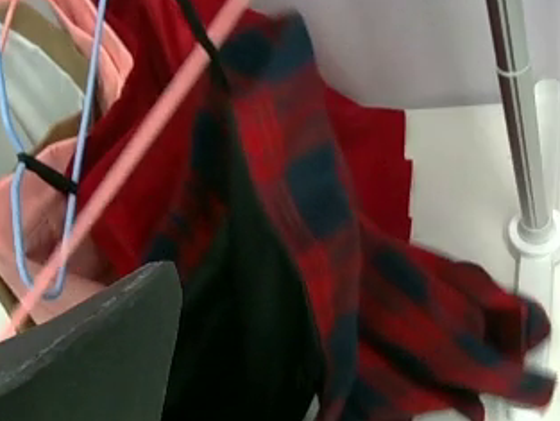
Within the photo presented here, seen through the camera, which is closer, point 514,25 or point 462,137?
point 514,25

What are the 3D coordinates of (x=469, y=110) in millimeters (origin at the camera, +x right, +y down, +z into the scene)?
(200, -109, 739)

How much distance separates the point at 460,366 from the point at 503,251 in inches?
6.90

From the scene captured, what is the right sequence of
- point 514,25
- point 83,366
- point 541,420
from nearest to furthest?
point 83,366 → point 514,25 → point 541,420

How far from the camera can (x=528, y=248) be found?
0.642 meters

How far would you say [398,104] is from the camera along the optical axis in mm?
753

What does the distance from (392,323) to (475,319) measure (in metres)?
0.076

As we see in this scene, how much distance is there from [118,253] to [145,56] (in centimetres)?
16.0

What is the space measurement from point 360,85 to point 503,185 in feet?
0.595

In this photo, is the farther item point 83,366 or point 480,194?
point 480,194

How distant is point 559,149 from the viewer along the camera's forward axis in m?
0.693

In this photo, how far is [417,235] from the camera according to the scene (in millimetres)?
717

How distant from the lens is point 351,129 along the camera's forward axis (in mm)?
760

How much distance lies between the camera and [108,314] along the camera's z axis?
0.115 metres

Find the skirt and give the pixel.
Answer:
(276, 196)

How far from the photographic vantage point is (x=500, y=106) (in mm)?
732

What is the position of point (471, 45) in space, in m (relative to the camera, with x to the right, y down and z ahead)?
(0.183, -0.160, 0.672)

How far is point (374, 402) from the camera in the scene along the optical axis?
57.9 centimetres
